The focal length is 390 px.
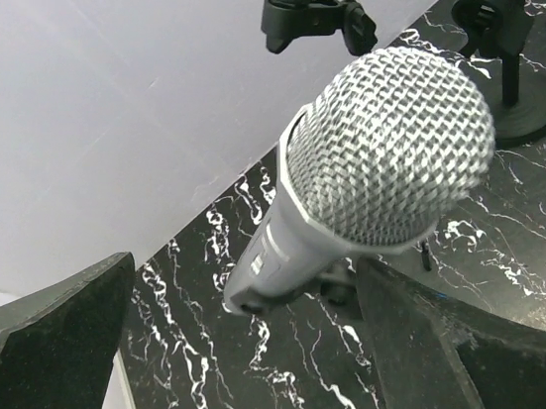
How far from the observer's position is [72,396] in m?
0.09

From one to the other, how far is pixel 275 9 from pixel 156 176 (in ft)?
1.39

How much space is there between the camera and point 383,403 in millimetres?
437

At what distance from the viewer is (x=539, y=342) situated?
7.1cm

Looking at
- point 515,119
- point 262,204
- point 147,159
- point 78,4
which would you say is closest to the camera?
point 78,4

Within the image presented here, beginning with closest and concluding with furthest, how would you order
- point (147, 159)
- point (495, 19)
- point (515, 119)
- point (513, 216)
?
1. point (495, 19)
2. point (513, 216)
3. point (515, 119)
4. point (147, 159)

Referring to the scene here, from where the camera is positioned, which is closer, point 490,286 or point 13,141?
point 490,286

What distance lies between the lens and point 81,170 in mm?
553

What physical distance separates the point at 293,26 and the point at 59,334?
0.24 meters

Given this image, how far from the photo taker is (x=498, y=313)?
42.8 cm

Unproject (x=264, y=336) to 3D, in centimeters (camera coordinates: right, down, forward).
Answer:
(-1.3, 18.6, 54.1)

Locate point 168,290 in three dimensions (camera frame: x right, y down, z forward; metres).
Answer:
(-0.181, 0.150, 0.661)

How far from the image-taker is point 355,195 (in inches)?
3.71

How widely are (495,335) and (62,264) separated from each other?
0.69 m

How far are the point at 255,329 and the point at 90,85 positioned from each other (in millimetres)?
399

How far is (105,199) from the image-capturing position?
0.60m

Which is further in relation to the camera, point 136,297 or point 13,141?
point 136,297

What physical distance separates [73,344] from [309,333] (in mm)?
452

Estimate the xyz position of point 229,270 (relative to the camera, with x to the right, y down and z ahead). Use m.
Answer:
(-0.070, 0.107, 0.620)

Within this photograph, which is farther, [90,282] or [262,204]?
[262,204]

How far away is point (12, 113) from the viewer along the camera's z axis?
1.520 ft

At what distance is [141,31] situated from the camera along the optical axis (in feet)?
1.59

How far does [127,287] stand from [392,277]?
9.1cm
